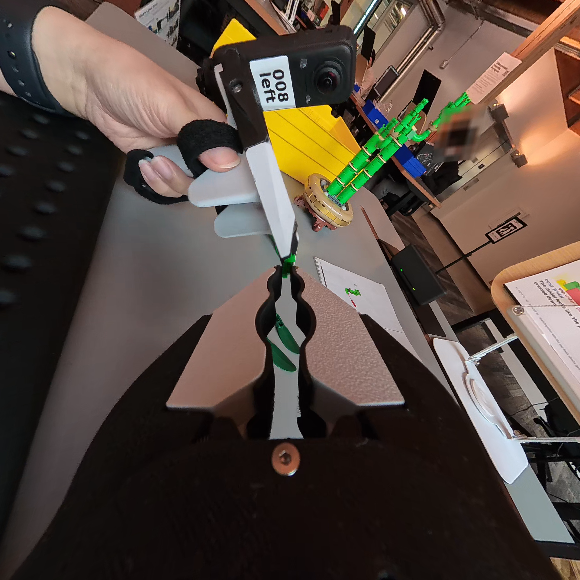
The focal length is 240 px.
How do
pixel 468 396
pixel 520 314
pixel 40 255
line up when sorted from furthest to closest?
pixel 468 396 > pixel 520 314 > pixel 40 255

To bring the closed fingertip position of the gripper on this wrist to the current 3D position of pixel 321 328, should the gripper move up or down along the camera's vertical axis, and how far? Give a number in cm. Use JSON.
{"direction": "down", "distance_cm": 2.7}

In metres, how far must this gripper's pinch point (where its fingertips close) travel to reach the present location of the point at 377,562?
0.129

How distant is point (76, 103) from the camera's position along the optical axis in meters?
0.169

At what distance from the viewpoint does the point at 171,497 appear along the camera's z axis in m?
0.045

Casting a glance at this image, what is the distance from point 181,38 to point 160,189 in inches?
73.65

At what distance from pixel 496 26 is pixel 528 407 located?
658.5cm

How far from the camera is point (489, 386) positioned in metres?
2.632

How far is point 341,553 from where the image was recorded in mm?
39

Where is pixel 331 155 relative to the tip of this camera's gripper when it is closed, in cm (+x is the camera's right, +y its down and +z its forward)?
(7.5, -22.7, 28.0)

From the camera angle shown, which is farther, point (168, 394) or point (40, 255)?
point (40, 255)

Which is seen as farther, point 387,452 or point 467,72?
point 467,72

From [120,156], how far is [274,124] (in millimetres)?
245

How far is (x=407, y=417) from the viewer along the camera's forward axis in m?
0.061

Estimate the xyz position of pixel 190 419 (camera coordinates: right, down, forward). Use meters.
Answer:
(-0.025, 0.033, 0.062)

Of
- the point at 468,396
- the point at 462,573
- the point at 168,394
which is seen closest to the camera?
the point at 462,573

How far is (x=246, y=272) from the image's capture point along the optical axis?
10.18 inches

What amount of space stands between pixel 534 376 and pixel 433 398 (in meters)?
1.742

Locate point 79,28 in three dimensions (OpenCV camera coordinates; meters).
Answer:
(-0.131, -0.163, 0.151)

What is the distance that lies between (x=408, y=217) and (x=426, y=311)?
503.5cm

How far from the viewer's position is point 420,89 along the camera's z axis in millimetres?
2040

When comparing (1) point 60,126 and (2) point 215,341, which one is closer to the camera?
(2) point 215,341

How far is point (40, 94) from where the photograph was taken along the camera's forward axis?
166 millimetres

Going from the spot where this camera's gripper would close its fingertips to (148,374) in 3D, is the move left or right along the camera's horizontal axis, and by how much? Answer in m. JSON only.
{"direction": "left", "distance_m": 0.041}

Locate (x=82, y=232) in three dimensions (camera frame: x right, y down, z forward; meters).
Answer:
(-0.136, -0.037, 0.159)

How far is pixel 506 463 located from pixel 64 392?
56.3cm

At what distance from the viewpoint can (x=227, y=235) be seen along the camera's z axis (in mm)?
177
